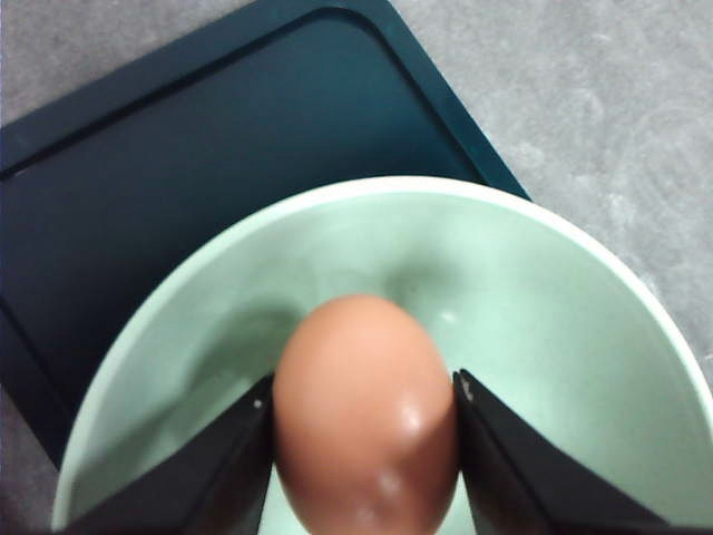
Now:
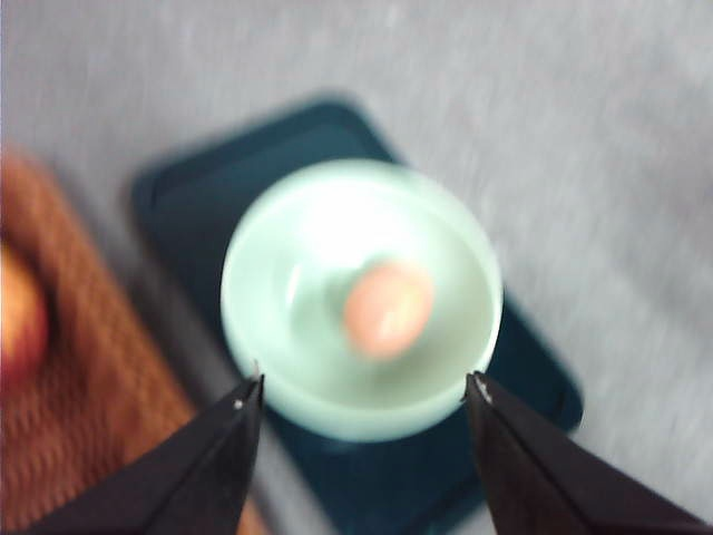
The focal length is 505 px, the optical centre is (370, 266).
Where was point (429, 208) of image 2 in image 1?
[558, 272]
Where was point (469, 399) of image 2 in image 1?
on the gripper
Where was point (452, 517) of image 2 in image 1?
out of view
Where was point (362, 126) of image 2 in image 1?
[387, 53]
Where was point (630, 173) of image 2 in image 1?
out of view
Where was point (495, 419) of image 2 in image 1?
on the gripper
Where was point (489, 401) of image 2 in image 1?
on the gripper
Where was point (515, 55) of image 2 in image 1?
out of view
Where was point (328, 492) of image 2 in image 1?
out of view
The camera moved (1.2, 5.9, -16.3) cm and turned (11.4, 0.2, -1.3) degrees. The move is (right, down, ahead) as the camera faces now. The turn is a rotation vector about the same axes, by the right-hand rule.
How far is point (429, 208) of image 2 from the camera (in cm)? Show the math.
Same point in image 1: (558, 272)
Lens distortion: small
Corrected for the turn = (558, 272) rotated by (-11.4, -0.2, 1.3) degrees = (559, 378)
Shift in y = 378 - 208 = 170 px
Pixels from centre = 378 - 266 = 112 px
Depth = (focal length · move down - pixels from centre · move ahead) / shift = (505 · 5.9 - 112 · (-16.3)) / 170 = (2979.5 - (-1825.6)) / 170 = 4805.1 / 170 = 28.3 cm
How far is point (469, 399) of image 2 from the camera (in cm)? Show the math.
Same point in image 1: it moves with the camera, so can't triangulate
Depth by eye ≈ 11.8 cm
